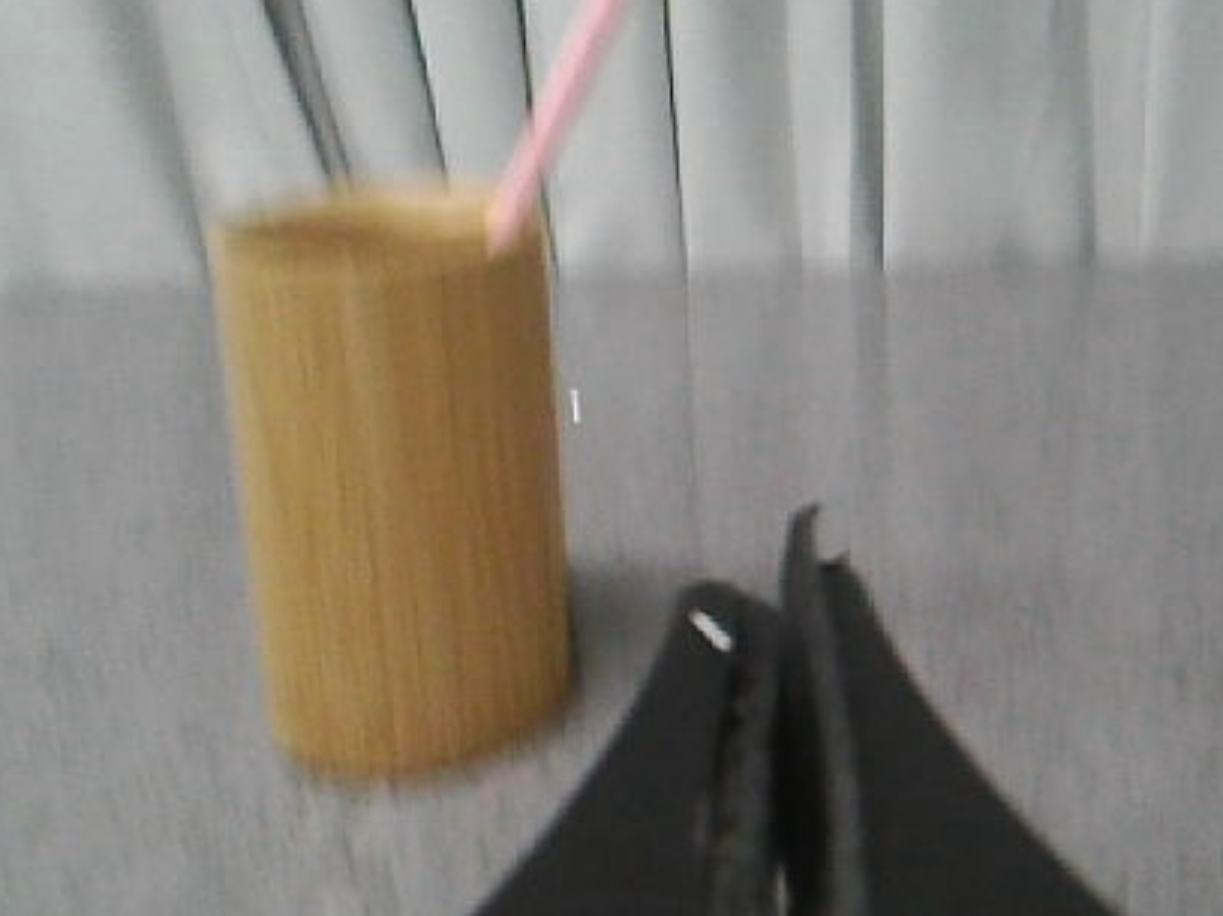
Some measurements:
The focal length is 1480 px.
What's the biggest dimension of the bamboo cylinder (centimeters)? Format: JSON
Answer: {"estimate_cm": 15.2}
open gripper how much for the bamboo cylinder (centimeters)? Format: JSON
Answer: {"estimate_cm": 7.7}
